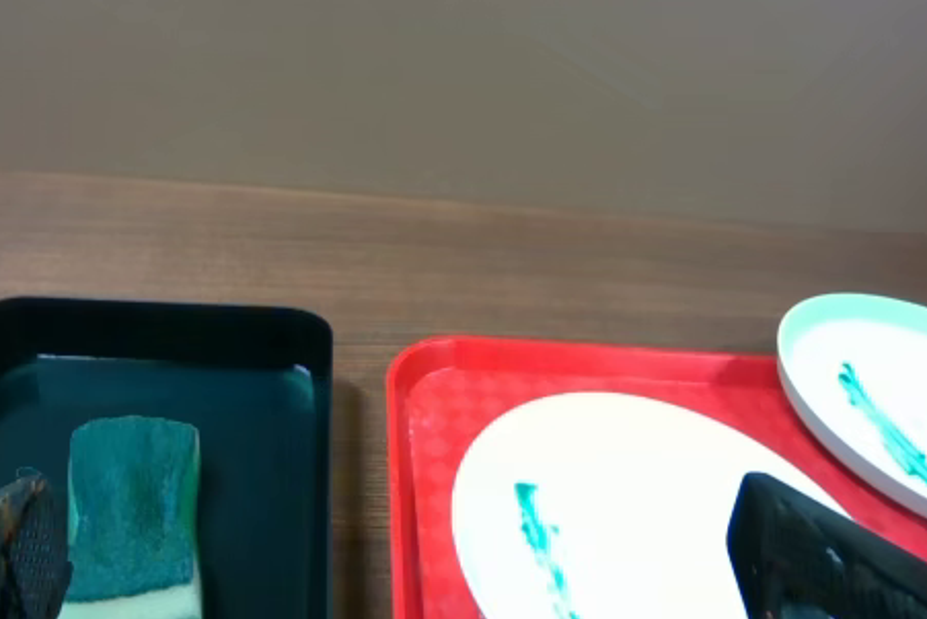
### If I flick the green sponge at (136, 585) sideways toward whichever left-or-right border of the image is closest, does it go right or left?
Left.

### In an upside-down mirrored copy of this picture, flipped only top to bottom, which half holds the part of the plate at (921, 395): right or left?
Right.

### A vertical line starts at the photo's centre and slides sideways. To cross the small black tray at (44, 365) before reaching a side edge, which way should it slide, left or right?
Left.

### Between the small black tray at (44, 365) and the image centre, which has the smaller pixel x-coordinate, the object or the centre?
The object.

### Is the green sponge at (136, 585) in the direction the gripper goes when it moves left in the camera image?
Yes.

